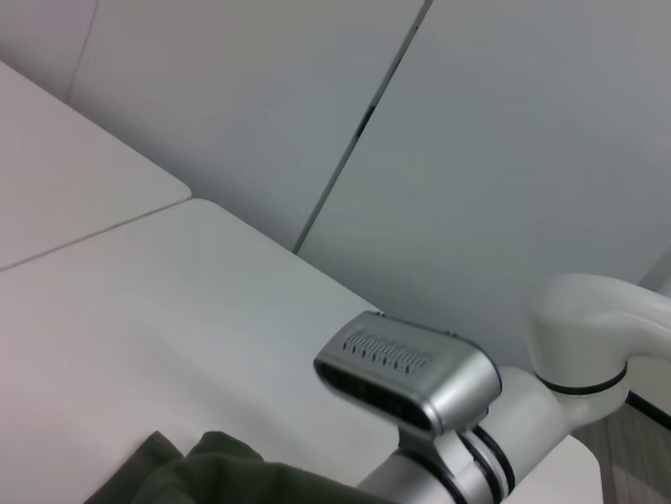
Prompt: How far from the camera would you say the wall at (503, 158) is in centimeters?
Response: The depth is 74.7 centimeters.

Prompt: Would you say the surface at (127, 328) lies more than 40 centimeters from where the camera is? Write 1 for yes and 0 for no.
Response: 1

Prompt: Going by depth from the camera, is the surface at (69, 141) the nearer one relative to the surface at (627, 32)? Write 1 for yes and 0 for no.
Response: 0

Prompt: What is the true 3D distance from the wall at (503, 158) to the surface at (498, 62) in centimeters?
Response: approx 10.7 centimeters

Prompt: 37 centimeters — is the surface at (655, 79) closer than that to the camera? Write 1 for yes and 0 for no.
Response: 0

